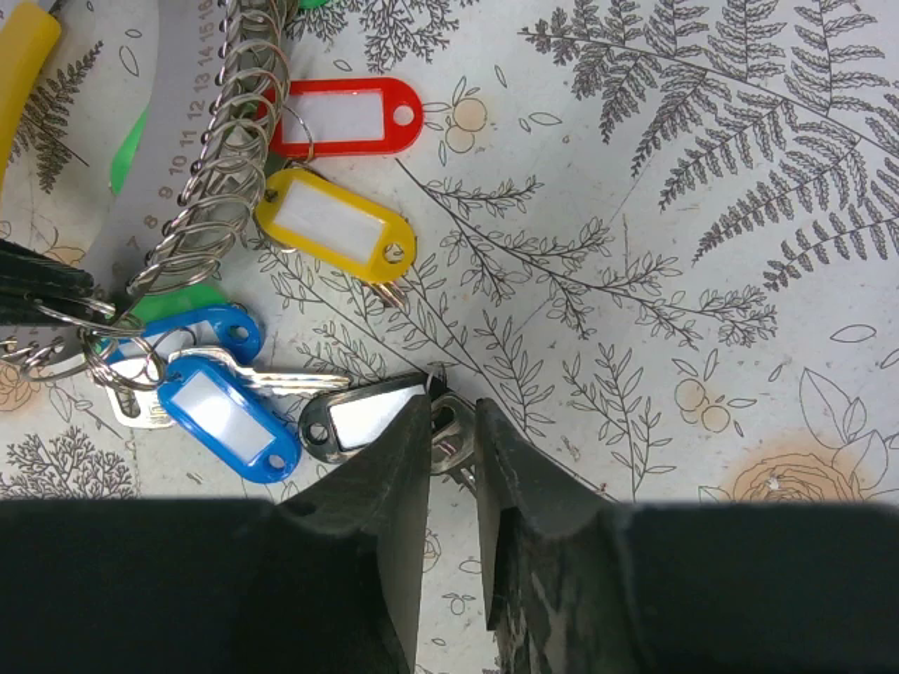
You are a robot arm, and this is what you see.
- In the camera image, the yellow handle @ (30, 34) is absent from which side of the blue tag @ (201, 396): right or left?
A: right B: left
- A
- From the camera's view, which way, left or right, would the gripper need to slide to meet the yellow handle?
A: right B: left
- B
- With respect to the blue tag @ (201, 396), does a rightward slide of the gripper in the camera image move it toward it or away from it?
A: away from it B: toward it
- A
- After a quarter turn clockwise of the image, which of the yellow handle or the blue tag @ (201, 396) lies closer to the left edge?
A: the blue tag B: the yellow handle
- A
